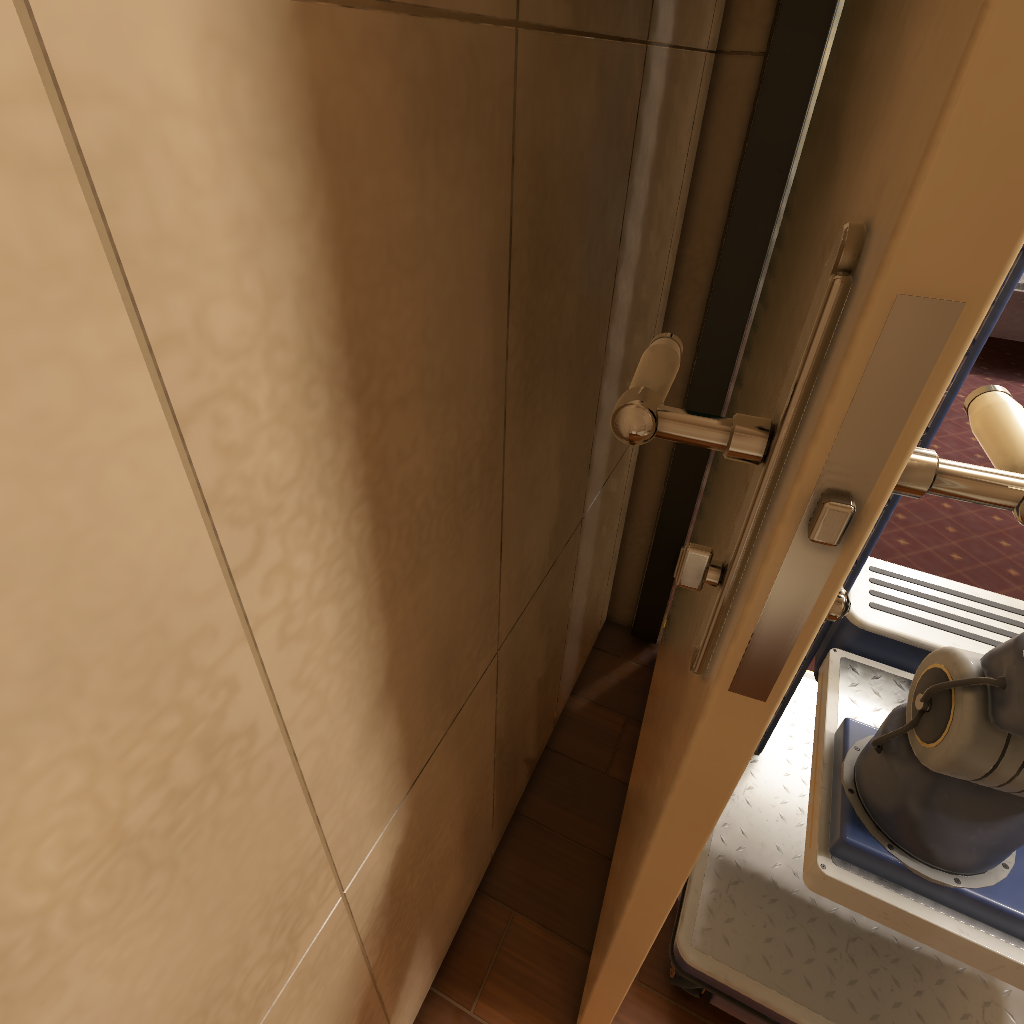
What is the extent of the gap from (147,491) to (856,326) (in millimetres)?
282

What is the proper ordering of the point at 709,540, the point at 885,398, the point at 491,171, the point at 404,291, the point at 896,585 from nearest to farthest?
the point at 885,398 < the point at 404,291 < the point at 491,171 < the point at 709,540 < the point at 896,585

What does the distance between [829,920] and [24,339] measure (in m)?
1.147

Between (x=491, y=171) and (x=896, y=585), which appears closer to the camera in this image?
(x=491, y=171)

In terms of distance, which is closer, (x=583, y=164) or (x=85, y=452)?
(x=85, y=452)

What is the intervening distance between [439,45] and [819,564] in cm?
32.8

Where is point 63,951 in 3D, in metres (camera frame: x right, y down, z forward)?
(-0.195, 0.191, 0.255)

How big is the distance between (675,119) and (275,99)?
0.698 metres

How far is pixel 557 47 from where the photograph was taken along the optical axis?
0.418m

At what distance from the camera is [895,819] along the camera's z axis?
0.579m

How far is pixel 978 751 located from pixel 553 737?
910 mm

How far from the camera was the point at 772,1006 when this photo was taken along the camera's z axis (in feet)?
2.618

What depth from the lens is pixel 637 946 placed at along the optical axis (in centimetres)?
62.9

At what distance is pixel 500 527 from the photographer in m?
0.605

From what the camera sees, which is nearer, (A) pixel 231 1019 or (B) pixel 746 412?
(A) pixel 231 1019

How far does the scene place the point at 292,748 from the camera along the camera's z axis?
0.374 meters

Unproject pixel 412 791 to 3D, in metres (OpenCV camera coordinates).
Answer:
(-0.101, 0.284, 0.597)

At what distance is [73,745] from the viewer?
0.755ft

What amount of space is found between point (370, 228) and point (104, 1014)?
1.352ft

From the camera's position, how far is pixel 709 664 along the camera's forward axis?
40.8 centimetres

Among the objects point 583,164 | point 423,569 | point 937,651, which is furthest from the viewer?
point 937,651

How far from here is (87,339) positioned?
191 millimetres

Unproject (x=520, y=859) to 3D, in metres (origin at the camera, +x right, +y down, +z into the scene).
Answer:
(0.016, 0.649, 1.097)
